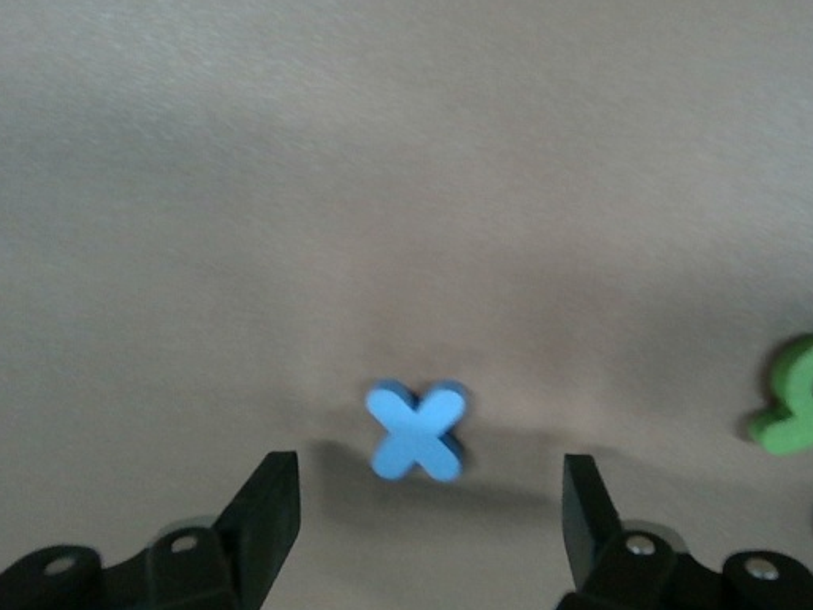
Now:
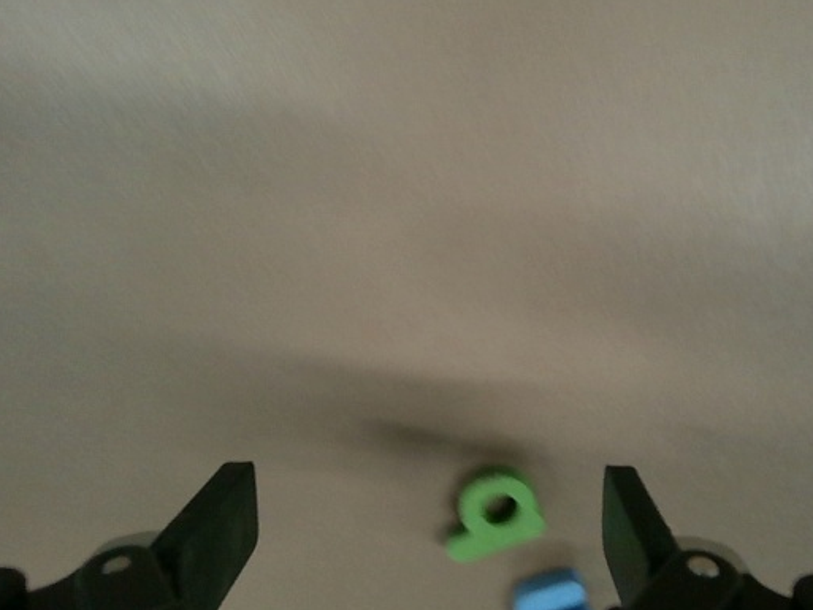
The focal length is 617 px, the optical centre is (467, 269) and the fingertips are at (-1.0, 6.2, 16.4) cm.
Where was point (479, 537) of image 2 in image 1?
[807, 422]
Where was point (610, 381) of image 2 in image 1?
out of view
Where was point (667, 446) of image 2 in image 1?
out of view
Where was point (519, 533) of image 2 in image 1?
out of view
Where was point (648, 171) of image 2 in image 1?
out of view
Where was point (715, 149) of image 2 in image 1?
out of view
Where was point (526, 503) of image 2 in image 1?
out of view
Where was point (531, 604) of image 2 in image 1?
out of view
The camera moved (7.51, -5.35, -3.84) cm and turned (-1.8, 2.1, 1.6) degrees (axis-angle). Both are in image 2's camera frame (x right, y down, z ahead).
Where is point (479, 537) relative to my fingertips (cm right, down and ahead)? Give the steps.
Match in image 1: (807, 422)
Lens distortion: small
Without the rotation = (807, 422) rotated by (1.8, -2.1, -1.6) degrees = (780, 390)
Shift in x = 780 - 479 = 301 px
Pixels from centre = 780 - 467 = 313 px
Depth = (focal length * move right - pixels from centre * move ahead) / shift = (617 * 7.51 - 313 * (-3.84)) / 301 = (4633.67 - (-1201.92)) / 301 = 5835.59 / 301 = 19.4 cm
Right of the camera = (x - centre x) * depth / focal length = (479 - 467) * 19.4 / 617 = 0.4 cm
Down from the camera = (y - centre y) * depth / focal length = (537 - 269) * 19.4 / 617 = 8.4 cm
From the fingertips = (right, down, depth) - fingertips = (0.4, 8.4, 19.4) - (-1.0, 6.2, 16.4) = (1.4, 2.2, 3.0) cm
Between the fingers? no
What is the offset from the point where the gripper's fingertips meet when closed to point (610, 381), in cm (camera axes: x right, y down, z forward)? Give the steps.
Match in image 1: out of view, so can't triangulate
Depth by eye ~ 19.1 cm
Right of the camera = (x - centre x) * depth / focal length = (610 - 467) * 19.1 / 617 = 4.4 cm
Down from the camera = (y - centre y) * depth / focal length = (381 - 269) * 19.1 / 617 = 3.5 cm
From the fingertips = (right, down, depth) - fingertips = (4.4, 3.5, 19.1) - (-1.0, 6.2, 16.4) = (5.4, -2.7, 2.7) cm
Between the fingers? no
